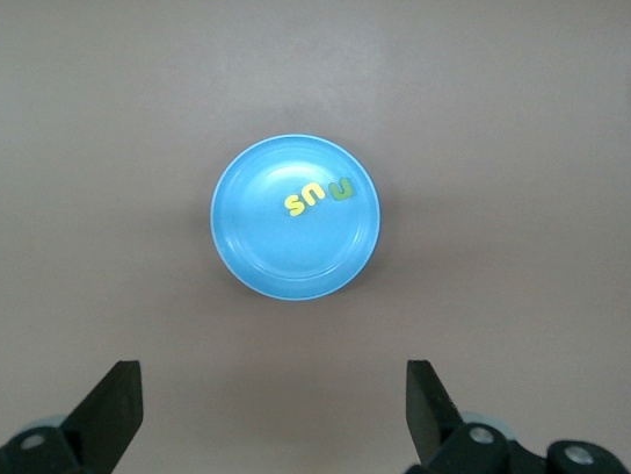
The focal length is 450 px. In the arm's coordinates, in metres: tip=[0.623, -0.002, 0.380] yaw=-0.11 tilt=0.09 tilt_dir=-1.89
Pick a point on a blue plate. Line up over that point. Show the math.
Blue plate: at (296, 207)
Where the gripper would land: (301, 197)
Error right in the picture: about -0.006 m
Error up in the picture: about -0.012 m
Picture right, in the arm's axes = (cos(yaw), sin(yaw)) = (cos(-0.11), sin(-0.11)) = (0.994, -0.110)
Picture up, in the arm's axes = (-sin(yaw), cos(yaw)) = (0.110, 0.994)
Move = error right * picture right + error up * picture up = -0.006 * (0.994, -0.110) + (-0.012) * (0.110, 0.994) = (-0.007, -0.011) m
Goal = tip + move = (0.623, -0.002) + (-0.007, -0.011) = (0.616, -0.013) m
Distance to move = sqrt((-0.007)^2 + (-0.011)^2) = 0.013 m
Lined up before moving (within 0.02 m)? 0.013 < 0.02, so yes
